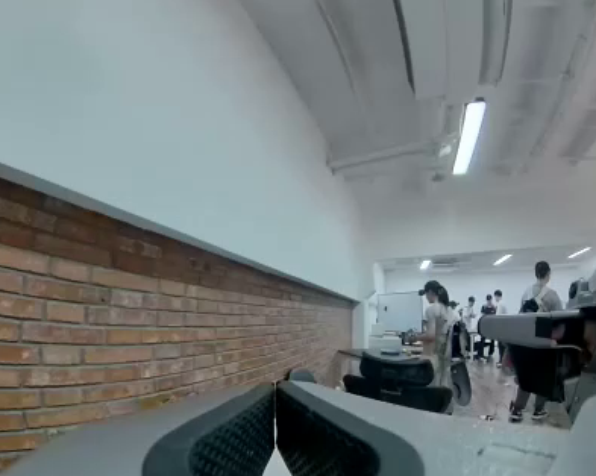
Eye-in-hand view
From the camera, how far is the surface at column 170, row 129 (centimeters)? Return JSON. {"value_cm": 69.3}
Which has more distance from the camera: the surface at column 316, row 300 or the surface at column 249, row 126? Return JSON. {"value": "surface at column 316, row 300"}
The surface at column 156, row 149 is how far from the camera (centimeters)? Return JSON. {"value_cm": 63.6}
The surface at column 294, row 353 — depth (centimeters)? Return JSON. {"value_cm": 158.5}
What depth does the camera see the surface at column 117, row 250 at (centimeters)? Return JSON. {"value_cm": 60.4}
Tell me the distance between the camera and the surface at column 73, row 211. (Unit: centimeters) Return JSON. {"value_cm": 49.0}
In three-dimensional space, how far apart are the surface at column 294, row 353 and the surface at column 316, row 300 (centimeters)? Return JSON. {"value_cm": 62.0}
